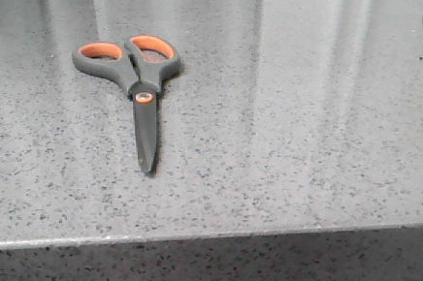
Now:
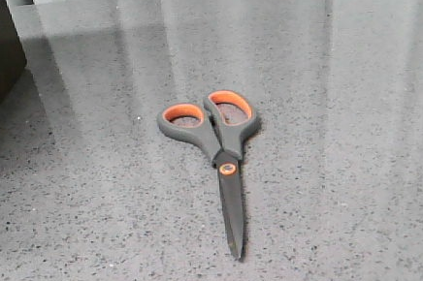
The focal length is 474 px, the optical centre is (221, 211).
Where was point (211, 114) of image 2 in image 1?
[130, 53]
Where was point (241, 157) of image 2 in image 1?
[159, 91]
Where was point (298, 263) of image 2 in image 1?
[211, 180]
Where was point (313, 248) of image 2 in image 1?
[228, 168]
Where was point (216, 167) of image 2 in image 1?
[132, 97]
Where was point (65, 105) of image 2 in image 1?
out of view
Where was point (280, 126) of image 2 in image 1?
[203, 71]
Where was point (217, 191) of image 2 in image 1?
[131, 118]
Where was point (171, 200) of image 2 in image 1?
[79, 123]
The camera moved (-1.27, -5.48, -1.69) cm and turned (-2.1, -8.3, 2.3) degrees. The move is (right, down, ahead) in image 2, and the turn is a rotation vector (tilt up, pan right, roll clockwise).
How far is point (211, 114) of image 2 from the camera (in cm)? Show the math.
Match in image 1: (130, 53)
Lens distortion: small
Corrected for the turn = (130, 53) rotated by (2.1, 8.3, -2.3) degrees = (192, 39)
Parallax in y = 39 - 114 = -75 px
Pixels from centre = 39 - 211 = -172 px
Depth = (focal length * move down - pixels from centre * move ahead) / parallax = (474 * (-5.48) - (-172) * (-1.69)) / (-75) = (-2597.52 - 290.68) / (-75) = -2888.2 / (-75) = 38.5 cm
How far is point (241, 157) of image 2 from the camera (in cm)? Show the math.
Match in image 1: (159, 91)
Lens distortion: small
Corrected for the turn = (159, 91) rotated by (2.1, 8.3, -2.3) degrees = (223, 75)
Parallax in y = 75 - 157 = -82 px
Pixels from centre = 75 - 211 = -136 px
Depth = (focal length * move down - pixels from centre * move ahead) / parallax = (474 * (-5.48) - (-136) * (-1.69)) / (-82) = (-2597.52 - 229.84) / (-82) = -2827.36 / (-82) = 34.5 cm
